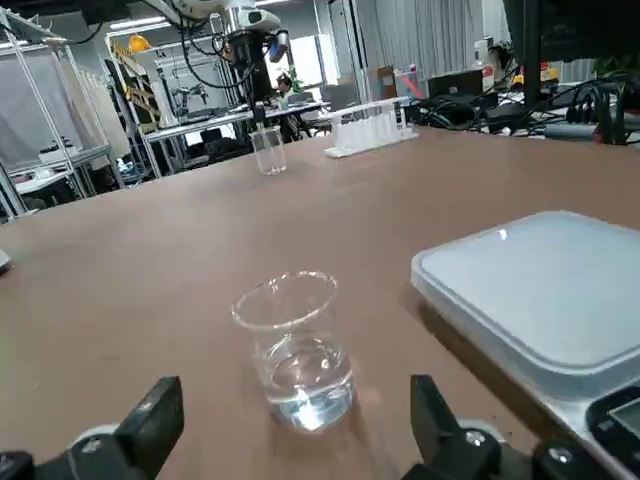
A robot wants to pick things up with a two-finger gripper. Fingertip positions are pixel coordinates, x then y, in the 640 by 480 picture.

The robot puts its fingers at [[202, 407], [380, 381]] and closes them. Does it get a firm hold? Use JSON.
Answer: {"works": false, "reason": "slips"}

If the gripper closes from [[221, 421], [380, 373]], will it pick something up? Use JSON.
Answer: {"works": false, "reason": "slips"}

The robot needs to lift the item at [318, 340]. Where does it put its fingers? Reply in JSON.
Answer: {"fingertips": [[228, 363], [365, 320]]}

